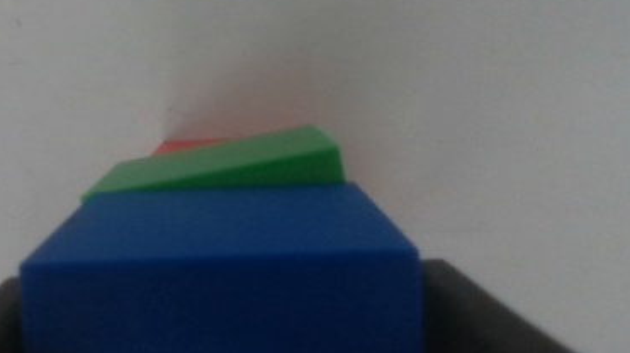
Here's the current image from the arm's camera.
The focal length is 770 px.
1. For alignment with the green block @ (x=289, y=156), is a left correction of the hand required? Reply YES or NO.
NO
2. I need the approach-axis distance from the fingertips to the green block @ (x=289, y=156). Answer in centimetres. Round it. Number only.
6
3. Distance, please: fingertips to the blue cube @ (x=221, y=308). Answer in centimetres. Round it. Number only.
2
